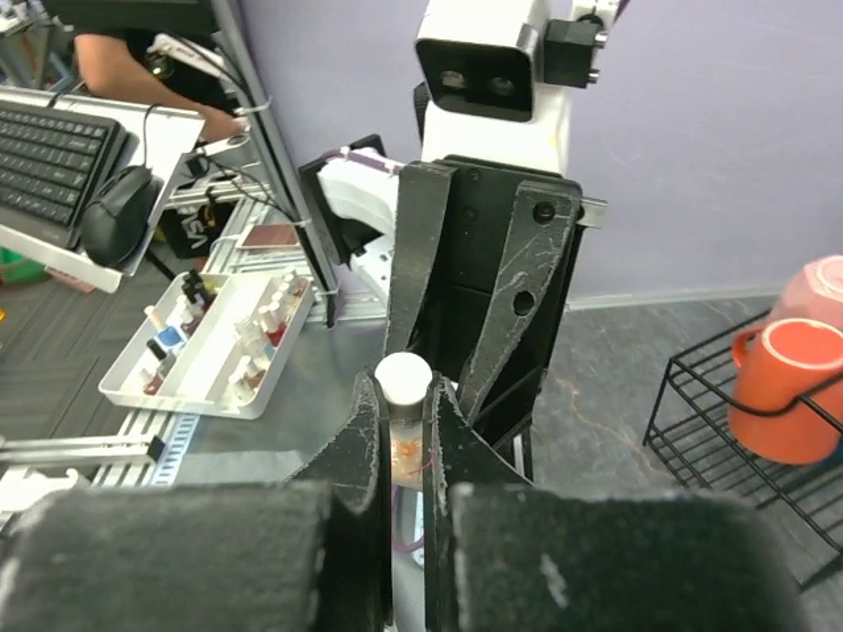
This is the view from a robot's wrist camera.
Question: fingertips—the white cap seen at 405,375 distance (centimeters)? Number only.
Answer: 1.3

